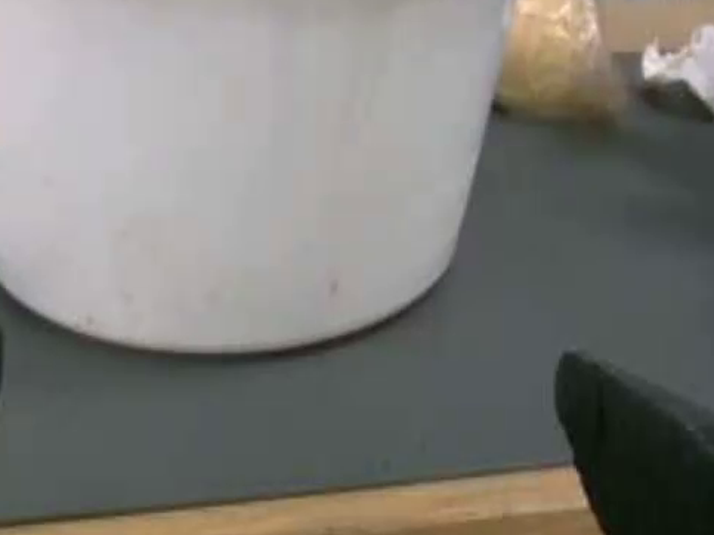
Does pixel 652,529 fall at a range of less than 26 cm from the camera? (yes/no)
yes

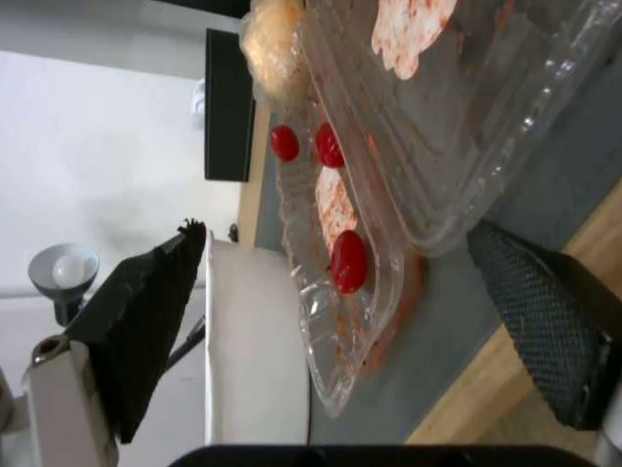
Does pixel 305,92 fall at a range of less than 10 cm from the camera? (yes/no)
no

